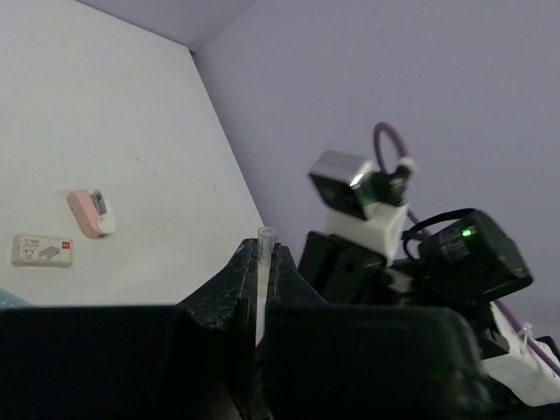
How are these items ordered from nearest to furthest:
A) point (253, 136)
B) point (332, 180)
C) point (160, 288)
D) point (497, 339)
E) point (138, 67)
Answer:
point (332, 180), point (497, 339), point (160, 288), point (138, 67), point (253, 136)

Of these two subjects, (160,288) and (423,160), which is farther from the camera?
(423,160)

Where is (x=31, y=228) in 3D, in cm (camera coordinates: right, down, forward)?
(-28.0, 1.8, 38.2)

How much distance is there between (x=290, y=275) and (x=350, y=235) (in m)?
0.140

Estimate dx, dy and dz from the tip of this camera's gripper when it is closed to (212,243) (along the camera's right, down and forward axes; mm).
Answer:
(-117, 39, 477)

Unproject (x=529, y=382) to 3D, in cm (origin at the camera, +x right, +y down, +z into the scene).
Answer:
(27.8, 18.9, 37.9)

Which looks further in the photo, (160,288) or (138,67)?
(138,67)

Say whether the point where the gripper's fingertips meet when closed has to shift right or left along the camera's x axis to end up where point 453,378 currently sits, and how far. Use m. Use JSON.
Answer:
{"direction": "right", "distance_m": 0.021}

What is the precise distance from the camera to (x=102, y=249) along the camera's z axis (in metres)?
0.444

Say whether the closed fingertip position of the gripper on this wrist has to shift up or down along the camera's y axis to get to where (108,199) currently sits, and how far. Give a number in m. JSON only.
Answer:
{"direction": "up", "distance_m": 0.034}

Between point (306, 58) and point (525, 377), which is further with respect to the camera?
point (306, 58)

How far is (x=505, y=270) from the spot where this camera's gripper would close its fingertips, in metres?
0.185

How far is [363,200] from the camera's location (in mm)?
216

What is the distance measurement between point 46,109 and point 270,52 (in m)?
0.497

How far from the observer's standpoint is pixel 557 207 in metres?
0.599

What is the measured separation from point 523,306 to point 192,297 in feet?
2.455

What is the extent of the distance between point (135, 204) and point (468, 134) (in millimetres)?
604

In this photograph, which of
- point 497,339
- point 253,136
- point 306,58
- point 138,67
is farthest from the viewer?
point 253,136

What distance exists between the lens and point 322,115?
75.7 cm

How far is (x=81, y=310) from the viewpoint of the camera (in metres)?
0.034

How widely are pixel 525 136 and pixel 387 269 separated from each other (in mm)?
563

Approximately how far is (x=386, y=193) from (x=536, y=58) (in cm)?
57.9

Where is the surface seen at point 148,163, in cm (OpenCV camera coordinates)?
(-22.0, -8.4, 57.3)

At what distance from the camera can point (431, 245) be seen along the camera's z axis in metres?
0.267

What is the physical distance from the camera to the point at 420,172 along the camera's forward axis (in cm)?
69.1

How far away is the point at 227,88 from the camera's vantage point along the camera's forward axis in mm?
846

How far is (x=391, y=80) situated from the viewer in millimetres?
687
